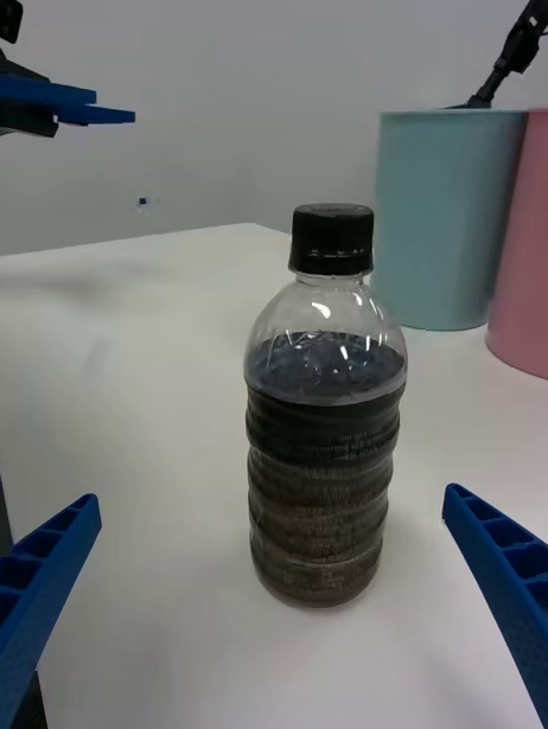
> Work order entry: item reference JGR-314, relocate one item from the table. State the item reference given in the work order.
The item reference is JGR-314.
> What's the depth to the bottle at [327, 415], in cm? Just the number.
17.3
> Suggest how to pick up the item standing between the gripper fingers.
Grip its sides gently and keep it upright.
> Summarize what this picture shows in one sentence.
A clear plastic bottle of dark liquid with a black cap stands on a white surface between blue gripper fingers.
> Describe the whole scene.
A capped plastic bottle holding dark liquid stands on a white table, with blue gripper fingers on either side of it. Behind it to the right are a pale teal container and a pink one, and another blue gripper reaches in at the upper left. The wall in the background is plain and light-coloured.
